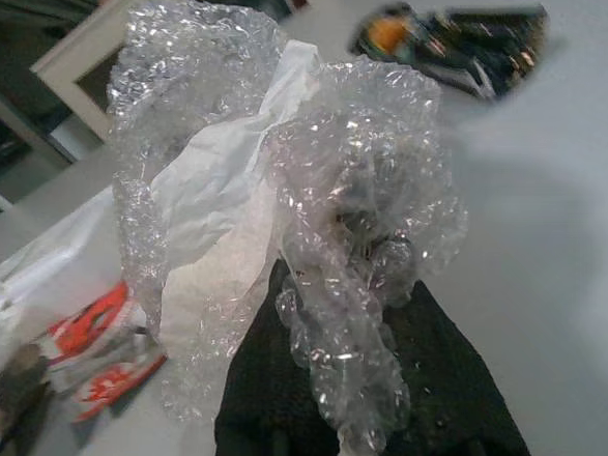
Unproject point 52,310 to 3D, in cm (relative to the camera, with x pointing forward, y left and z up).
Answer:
(25.9, 15.4, -5.1)

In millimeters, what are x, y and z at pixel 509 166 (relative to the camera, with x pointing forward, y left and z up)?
(152, -74, 22)

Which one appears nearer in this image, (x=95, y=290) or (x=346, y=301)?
(x=346, y=301)

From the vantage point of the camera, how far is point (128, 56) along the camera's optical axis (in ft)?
0.464

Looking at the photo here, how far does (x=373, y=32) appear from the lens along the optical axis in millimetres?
232

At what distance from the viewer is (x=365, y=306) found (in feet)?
0.217

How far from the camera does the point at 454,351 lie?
0.206ft

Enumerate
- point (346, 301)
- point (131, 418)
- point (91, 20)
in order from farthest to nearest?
1. point (91, 20)
2. point (131, 418)
3. point (346, 301)

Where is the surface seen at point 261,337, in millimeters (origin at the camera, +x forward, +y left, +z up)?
(67, 7, -17)

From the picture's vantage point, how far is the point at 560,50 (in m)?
0.183

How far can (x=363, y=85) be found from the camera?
0.095m

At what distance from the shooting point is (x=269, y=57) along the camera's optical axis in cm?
12.4

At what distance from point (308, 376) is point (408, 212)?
0.035 metres

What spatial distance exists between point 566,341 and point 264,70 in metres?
0.106

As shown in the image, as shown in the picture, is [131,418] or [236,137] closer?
[236,137]

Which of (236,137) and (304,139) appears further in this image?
(236,137)

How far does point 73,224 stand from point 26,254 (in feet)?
0.139

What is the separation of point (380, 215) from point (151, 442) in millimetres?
125

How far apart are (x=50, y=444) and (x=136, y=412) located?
0.053 m

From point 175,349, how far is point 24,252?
24.0 cm

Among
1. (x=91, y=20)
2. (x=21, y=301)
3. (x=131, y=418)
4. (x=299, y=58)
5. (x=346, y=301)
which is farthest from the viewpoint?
(x=91, y=20)

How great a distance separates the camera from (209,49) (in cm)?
13.1

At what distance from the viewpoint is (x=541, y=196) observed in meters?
0.134
